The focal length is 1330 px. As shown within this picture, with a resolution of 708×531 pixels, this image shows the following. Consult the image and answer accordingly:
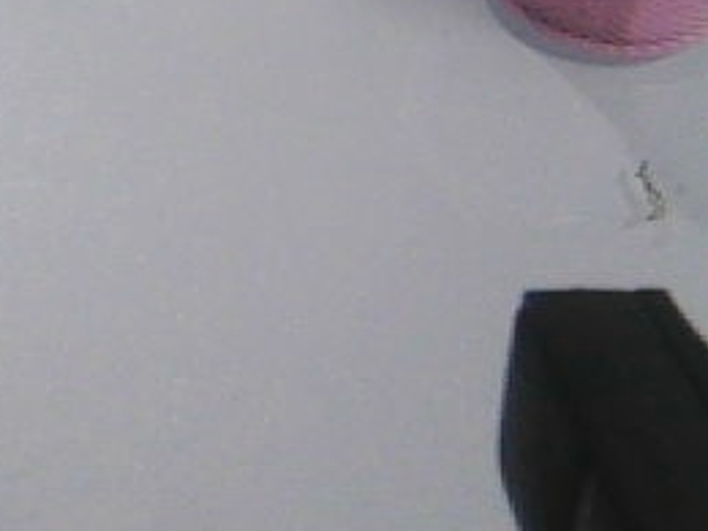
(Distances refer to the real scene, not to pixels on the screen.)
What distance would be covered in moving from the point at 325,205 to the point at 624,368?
256mm

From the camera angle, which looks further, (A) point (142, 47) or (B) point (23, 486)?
(A) point (142, 47)

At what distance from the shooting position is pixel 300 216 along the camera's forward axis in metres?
0.353

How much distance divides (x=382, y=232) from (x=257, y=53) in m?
0.063

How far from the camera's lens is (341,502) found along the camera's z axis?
0.325 m

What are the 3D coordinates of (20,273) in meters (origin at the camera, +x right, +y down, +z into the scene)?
(-0.084, 0.003, 0.336)

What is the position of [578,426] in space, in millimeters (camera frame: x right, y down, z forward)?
(15, 11, 97)

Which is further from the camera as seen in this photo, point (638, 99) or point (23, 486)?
point (638, 99)

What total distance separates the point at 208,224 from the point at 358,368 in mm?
53

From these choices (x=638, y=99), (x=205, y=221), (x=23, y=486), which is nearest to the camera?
(x=23, y=486)

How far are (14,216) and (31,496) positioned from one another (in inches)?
2.82

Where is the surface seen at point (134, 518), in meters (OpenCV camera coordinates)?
(-0.051, 0.058, 0.317)

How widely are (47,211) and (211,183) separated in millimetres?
44

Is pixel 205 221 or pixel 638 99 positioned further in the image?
pixel 638 99

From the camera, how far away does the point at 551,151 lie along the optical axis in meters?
0.371

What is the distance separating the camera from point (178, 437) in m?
0.326

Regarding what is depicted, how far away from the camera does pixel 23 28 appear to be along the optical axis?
36.5cm

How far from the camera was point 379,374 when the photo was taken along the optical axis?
339 millimetres

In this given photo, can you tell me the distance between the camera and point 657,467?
9.3 cm

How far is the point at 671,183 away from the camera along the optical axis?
0.372 metres

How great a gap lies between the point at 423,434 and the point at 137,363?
71mm

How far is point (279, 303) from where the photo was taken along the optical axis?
34.3 centimetres

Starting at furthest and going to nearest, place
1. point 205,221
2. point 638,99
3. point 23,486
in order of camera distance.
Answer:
point 638,99 > point 205,221 > point 23,486
